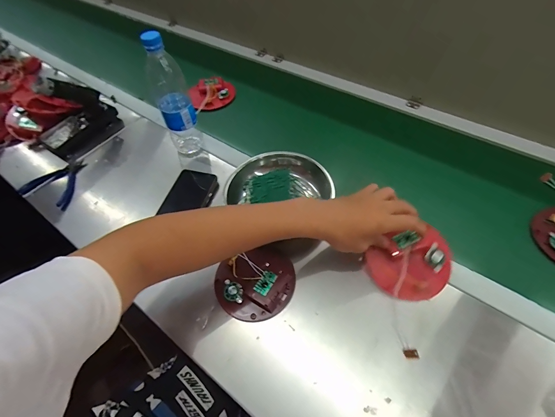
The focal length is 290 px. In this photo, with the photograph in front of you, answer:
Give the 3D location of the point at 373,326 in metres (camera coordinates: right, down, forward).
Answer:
(0.134, 0.163, 0.407)

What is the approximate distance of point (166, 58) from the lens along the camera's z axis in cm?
49.8

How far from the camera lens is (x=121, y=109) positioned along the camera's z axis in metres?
0.810

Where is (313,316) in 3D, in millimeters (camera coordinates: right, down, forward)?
(51, 154, 420)

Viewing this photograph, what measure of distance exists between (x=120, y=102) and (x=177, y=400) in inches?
28.19

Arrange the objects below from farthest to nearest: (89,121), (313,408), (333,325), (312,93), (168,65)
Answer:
(312,93) > (89,121) > (168,65) > (333,325) > (313,408)

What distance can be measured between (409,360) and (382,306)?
2.86 inches

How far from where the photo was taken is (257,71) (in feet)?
3.331

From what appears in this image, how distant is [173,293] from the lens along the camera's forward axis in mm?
456

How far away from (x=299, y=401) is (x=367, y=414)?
83 mm

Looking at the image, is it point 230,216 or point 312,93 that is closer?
point 230,216

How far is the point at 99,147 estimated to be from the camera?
0.680 m

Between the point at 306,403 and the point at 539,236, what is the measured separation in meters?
0.442

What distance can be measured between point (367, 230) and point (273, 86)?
2.850 ft

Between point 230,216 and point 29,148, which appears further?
point 29,148

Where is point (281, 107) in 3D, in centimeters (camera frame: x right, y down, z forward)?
(1.5, -40.5, 117.8)

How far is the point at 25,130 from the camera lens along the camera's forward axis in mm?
677

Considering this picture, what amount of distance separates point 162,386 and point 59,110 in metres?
0.653

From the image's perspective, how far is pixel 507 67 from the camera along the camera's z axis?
1.657 ft

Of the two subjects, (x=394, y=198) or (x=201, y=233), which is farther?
(x=394, y=198)

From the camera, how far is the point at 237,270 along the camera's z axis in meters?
0.449

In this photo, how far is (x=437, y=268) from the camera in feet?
1.407

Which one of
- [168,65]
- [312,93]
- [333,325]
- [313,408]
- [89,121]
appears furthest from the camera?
[312,93]
